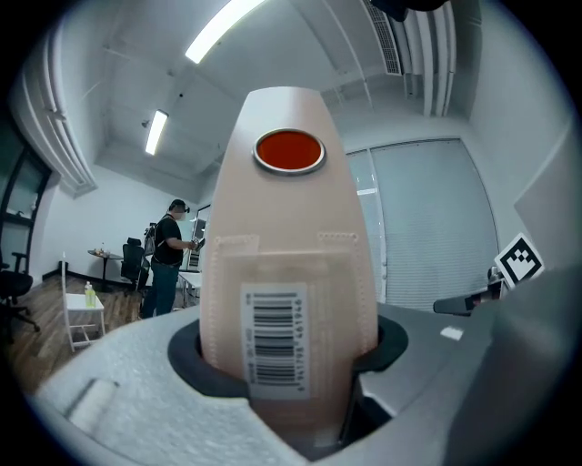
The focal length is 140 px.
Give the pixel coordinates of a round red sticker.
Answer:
(289, 149)

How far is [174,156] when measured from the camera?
108.61 inches

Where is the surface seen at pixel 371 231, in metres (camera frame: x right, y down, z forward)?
(0.706, 0.002, 1.096)

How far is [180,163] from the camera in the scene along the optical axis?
309.0cm

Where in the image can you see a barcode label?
[273, 339]

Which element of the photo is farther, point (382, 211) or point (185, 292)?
point (185, 292)

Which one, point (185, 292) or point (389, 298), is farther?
point (185, 292)

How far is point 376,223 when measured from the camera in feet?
3.564

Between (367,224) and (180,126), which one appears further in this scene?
(180,126)

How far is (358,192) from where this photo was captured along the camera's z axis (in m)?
1.249

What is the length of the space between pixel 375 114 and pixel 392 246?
1703 mm

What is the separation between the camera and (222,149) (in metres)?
2.704

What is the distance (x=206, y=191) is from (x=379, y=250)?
4280 mm

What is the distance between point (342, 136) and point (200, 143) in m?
2.980

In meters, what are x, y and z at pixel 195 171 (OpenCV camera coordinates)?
(-2.915, -1.833, 3.510)

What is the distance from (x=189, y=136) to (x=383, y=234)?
12.611 ft

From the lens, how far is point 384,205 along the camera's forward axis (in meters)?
1.081

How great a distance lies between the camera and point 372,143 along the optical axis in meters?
1.256

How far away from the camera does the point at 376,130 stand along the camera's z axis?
4.107 feet
